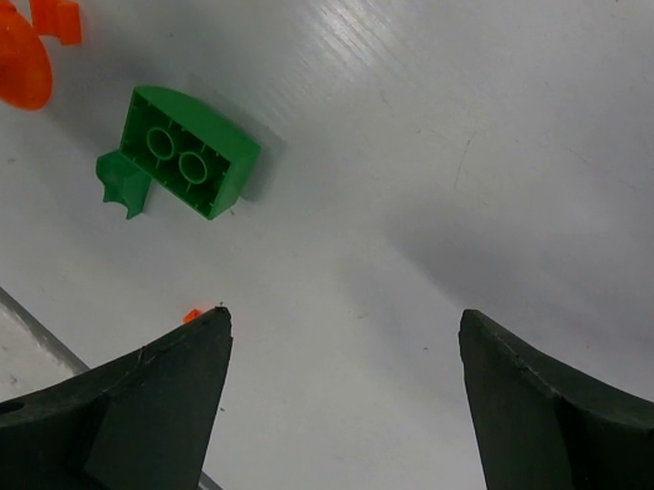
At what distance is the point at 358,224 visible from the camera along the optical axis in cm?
20.0

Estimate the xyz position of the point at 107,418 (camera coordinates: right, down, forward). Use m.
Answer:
(-0.035, 0.028, 0.080)

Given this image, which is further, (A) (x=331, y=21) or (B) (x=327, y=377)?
(B) (x=327, y=377)

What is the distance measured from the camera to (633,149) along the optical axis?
14.6 cm

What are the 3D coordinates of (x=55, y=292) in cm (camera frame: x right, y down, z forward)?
(-17.1, 3.0, 31.7)

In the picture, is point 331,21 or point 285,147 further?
point 285,147

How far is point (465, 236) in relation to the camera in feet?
0.60

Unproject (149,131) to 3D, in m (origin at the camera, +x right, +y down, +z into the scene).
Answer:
(-0.068, -0.044, 0.195)

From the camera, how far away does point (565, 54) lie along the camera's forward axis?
14.3 centimetres

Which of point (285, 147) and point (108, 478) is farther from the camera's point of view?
point (285, 147)

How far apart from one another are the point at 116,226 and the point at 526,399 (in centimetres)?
23.4

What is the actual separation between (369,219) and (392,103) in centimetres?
4.7

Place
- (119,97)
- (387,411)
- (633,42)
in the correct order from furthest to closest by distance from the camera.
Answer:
(387,411)
(119,97)
(633,42)

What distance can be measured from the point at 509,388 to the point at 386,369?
0.14 meters

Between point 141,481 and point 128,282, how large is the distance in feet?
0.68

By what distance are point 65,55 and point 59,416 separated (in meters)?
0.20

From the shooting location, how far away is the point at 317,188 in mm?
201

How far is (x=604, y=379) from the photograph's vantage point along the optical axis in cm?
18.5

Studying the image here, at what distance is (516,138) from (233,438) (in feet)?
0.83

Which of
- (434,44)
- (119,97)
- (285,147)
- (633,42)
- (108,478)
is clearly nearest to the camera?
(108,478)

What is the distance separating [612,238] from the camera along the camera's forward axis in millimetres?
160

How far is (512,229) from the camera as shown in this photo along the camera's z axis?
0.17 meters

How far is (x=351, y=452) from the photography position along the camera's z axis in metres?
0.27
